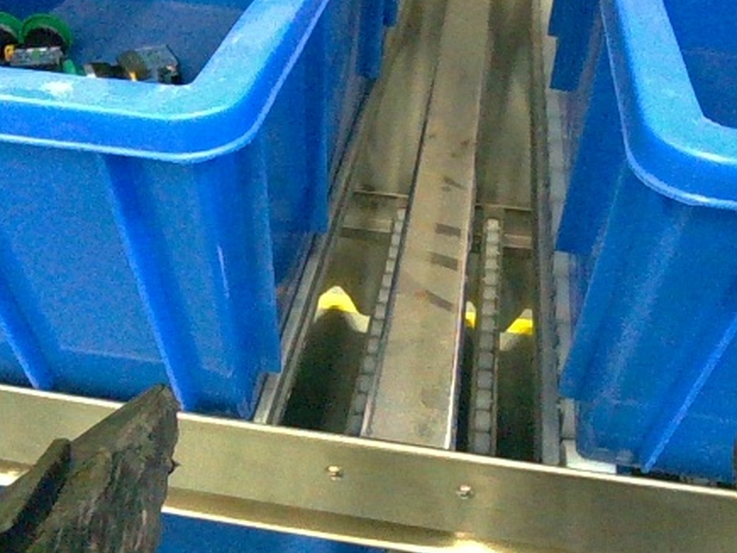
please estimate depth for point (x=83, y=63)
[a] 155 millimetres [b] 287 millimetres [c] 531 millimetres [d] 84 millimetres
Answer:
[c]
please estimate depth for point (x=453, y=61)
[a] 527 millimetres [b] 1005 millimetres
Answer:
[a]
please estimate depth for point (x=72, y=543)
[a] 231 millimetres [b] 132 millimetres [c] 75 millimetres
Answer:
[c]
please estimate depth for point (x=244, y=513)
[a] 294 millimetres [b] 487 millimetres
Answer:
[a]
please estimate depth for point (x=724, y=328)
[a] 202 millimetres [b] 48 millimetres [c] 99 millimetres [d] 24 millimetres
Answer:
[a]
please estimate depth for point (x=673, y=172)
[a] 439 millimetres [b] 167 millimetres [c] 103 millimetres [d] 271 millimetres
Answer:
[b]
